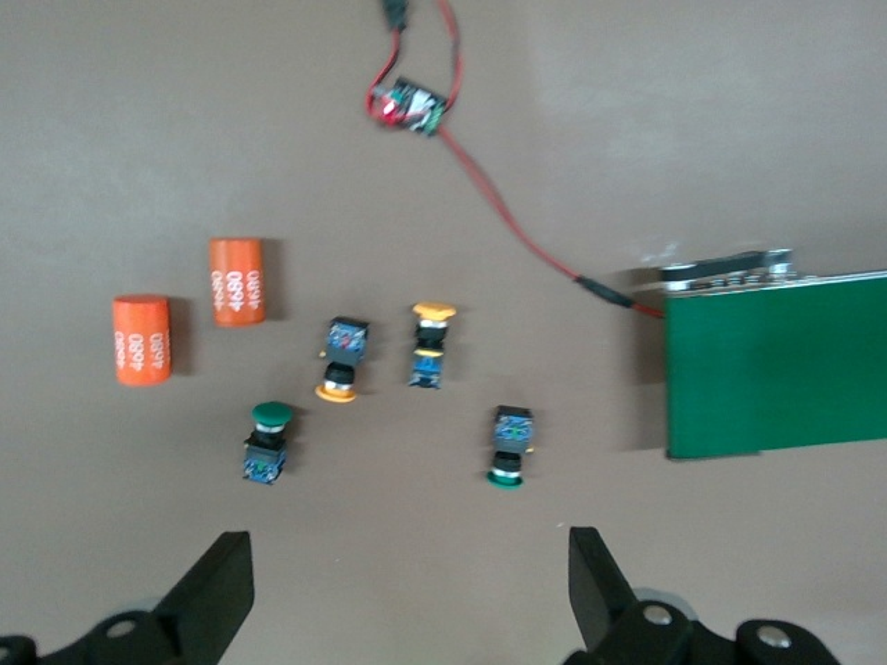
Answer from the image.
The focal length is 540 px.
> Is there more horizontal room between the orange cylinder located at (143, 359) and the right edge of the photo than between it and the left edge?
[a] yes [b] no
[a] yes
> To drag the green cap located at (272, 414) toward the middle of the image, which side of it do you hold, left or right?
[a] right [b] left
[a] right
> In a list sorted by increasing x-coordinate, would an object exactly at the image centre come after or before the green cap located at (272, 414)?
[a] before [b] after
[b] after
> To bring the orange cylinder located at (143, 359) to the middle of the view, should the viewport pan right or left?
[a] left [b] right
[a] left
